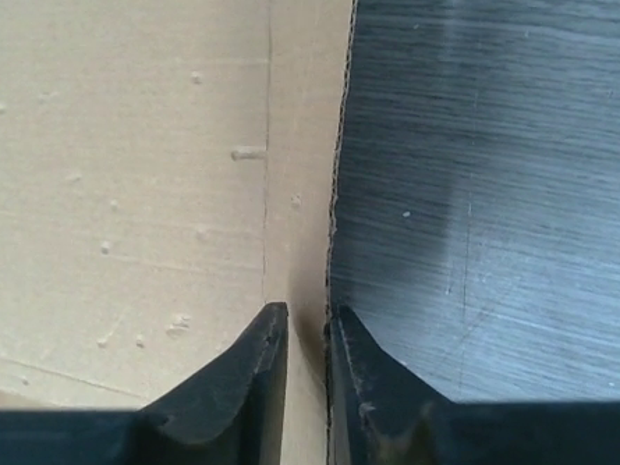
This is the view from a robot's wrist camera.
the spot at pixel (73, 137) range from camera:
24.0 cm
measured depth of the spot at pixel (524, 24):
16.5 cm
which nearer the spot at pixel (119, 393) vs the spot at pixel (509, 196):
the spot at pixel (509, 196)
